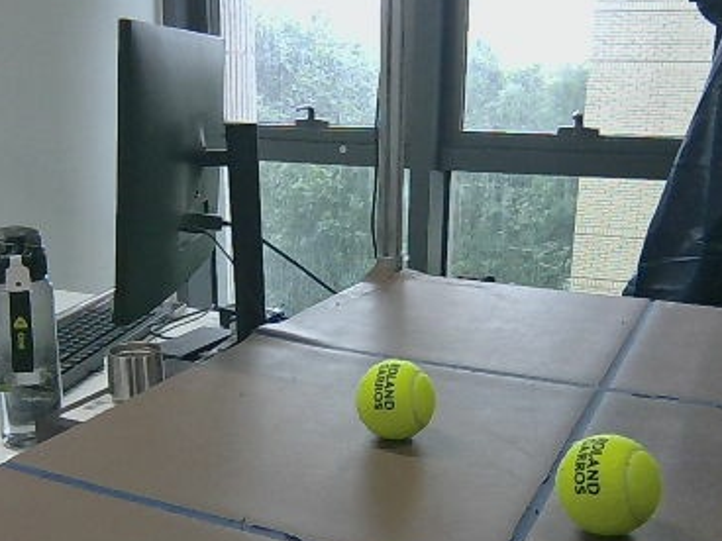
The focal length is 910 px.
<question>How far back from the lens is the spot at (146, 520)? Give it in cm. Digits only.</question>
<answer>62.9</answer>
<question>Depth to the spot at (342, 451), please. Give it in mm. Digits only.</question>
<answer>755</answer>
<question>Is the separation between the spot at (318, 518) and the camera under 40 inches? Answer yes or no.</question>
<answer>yes</answer>
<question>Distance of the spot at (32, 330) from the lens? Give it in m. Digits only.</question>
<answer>0.989</answer>
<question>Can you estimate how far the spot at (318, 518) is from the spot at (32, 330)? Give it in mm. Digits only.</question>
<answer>494</answer>
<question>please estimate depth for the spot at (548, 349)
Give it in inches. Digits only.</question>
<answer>41.9</answer>
